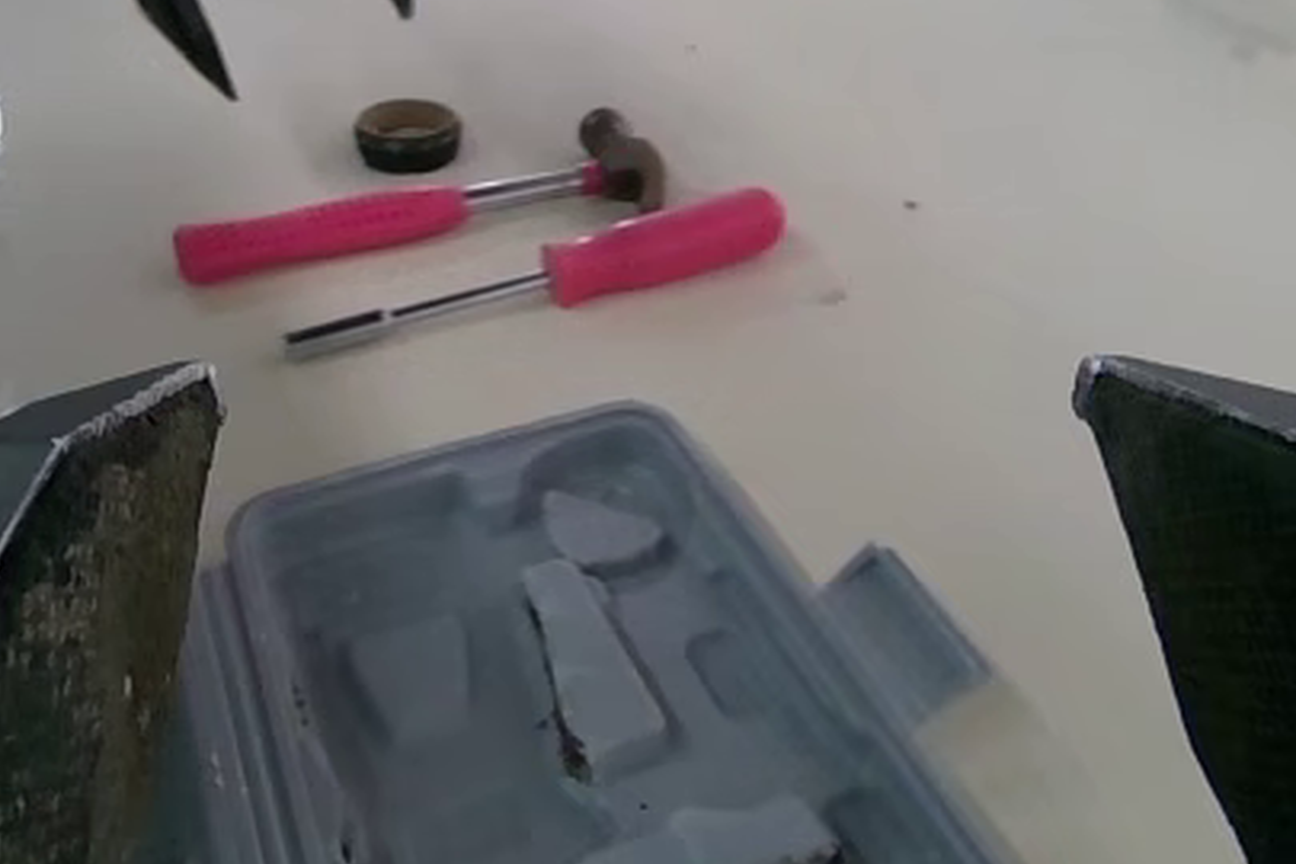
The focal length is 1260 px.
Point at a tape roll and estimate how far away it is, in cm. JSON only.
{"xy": [408, 132], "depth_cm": 47.6}
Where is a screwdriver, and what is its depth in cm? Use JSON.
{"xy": [676, 244], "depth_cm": 40.6}
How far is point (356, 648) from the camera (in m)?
0.285
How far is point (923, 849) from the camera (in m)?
0.237
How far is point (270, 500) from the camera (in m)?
0.306
